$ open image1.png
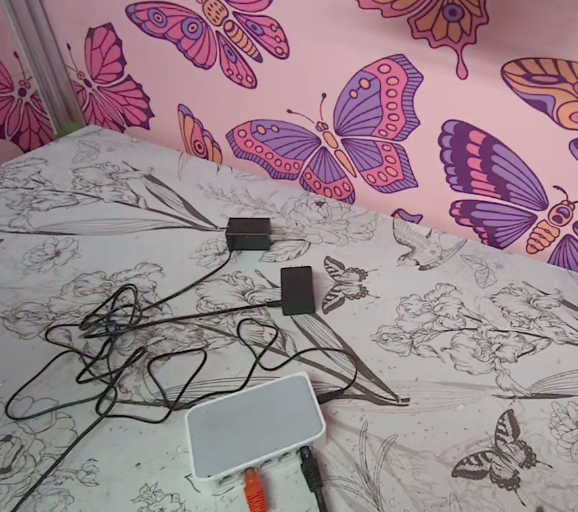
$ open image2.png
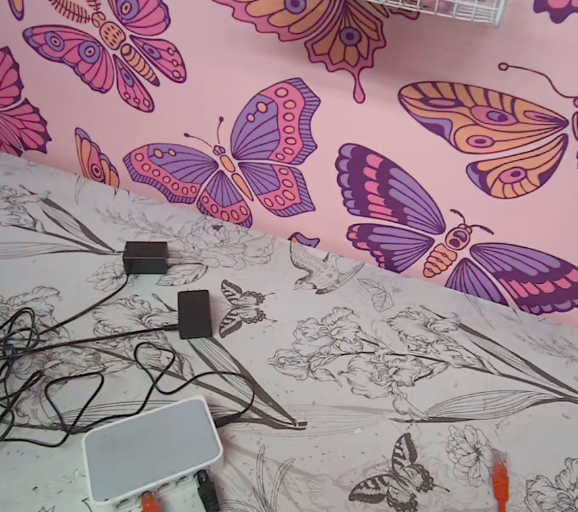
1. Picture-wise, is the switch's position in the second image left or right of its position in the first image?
Left
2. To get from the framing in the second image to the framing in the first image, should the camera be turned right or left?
Left
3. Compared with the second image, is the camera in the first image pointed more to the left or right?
Left
